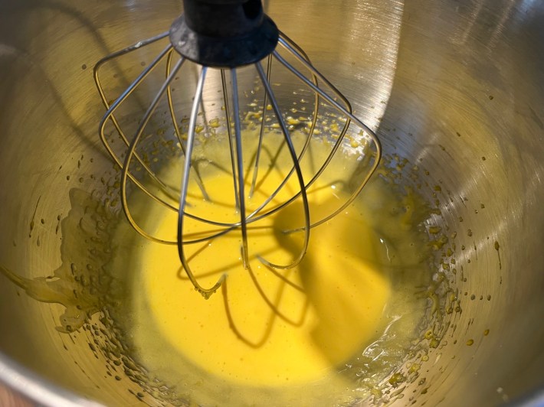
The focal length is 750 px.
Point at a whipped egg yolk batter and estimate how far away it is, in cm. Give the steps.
Position in the image: (267, 297)
Opposite edges: (145, 297), (389, 294)
Span in pixels = √((389 − 145)² + (297 − 294)²) = 244 px
Real span ≈ 12.5 cm
Depth = focal length × real span ÷ span in pixels = 750 × 12.5 ÷ 244 = 38.4 cm
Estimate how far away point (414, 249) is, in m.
0.402
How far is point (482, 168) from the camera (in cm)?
37.0
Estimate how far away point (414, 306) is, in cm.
38.0
